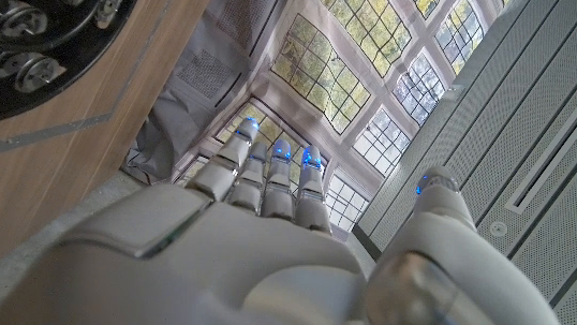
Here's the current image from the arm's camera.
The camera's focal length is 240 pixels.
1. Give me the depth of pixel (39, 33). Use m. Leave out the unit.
0.18
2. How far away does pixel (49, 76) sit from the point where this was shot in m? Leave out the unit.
0.22
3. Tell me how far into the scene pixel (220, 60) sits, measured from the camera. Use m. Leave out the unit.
0.73
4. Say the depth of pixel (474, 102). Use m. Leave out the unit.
1.60
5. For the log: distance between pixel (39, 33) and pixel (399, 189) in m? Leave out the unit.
1.92
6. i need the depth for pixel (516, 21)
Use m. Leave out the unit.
1.61
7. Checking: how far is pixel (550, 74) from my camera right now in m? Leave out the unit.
1.26
